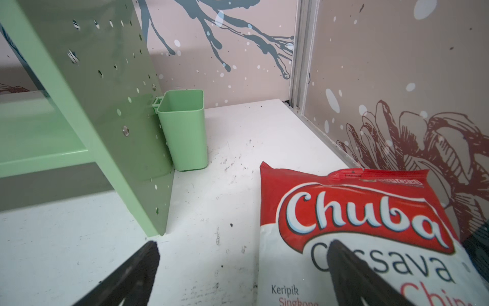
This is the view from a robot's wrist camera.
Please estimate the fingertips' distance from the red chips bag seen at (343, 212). roughly 100 mm
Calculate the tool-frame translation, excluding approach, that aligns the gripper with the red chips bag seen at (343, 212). right: 86 mm; down: 22 mm
